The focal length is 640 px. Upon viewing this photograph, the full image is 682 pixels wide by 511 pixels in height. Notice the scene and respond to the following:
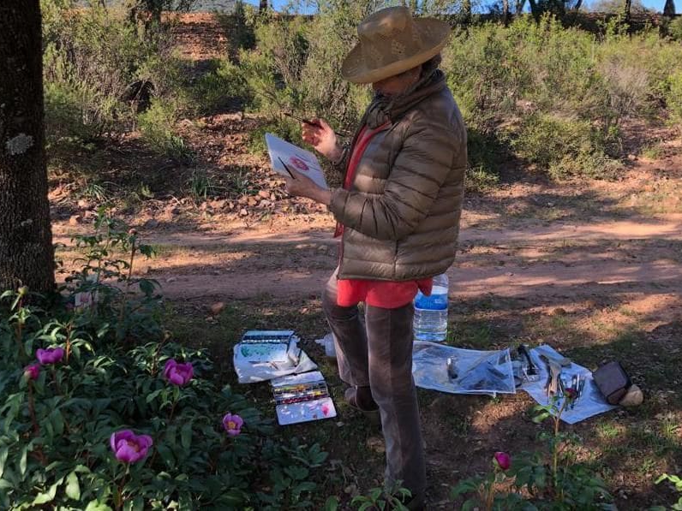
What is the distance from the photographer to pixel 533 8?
81.4 feet

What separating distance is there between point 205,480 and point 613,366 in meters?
2.26

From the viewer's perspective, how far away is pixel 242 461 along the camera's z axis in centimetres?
265

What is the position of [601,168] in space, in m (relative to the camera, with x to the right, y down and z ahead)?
(4.41, -1.48, 10.84)

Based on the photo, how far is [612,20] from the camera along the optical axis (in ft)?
50.9

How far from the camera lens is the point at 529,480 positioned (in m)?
2.01

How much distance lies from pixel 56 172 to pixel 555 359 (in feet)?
26.8

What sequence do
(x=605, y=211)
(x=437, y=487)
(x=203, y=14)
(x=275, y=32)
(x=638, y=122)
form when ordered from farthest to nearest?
(x=203, y=14)
(x=638, y=122)
(x=275, y=32)
(x=605, y=211)
(x=437, y=487)

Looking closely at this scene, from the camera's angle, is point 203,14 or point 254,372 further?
point 203,14

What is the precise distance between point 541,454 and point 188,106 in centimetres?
1076

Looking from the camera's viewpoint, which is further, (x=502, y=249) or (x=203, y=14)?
(x=203, y=14)

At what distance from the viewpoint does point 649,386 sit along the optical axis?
3545mm

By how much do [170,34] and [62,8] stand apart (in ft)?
6.85

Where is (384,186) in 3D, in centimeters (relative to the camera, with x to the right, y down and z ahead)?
(15, -24, 223)

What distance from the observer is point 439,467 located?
2.91 m

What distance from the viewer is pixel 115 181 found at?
9612 mm

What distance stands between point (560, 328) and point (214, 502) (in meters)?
2.86

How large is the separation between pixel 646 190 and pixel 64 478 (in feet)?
33.4

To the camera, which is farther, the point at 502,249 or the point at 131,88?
the point at 131,88

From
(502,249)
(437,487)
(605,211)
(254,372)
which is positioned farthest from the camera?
(605,211)

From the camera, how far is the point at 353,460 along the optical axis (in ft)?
9.62

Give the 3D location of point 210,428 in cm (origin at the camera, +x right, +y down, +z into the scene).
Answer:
(-49, 64, 239)

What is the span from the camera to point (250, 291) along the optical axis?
5.22 meters
